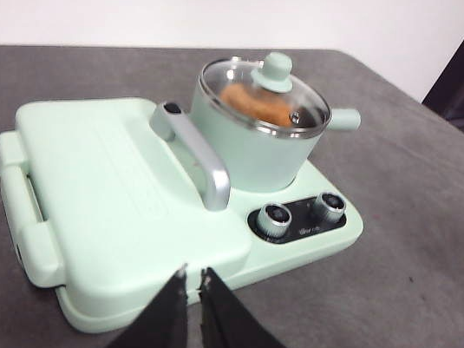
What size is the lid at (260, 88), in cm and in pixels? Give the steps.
Physical span ≈ 15.4 cm
Edge pixels: (204, 69), (330, 112)
Span in the image = √((330 − 204)² + (112 − 69)²) = 133 px
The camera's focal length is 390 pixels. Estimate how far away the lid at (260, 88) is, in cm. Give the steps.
Depth = focal length × physical span / span in the image = 390 × 15.4 / 133 = 45.2 cm
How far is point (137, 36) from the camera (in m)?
0.79
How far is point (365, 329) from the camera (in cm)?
42.0
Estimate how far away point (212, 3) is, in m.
0.82
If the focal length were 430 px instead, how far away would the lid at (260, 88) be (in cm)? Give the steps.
Depth = focal length × physical span / span in the image = 430 × 15.4 / 133 = 49.8 cm
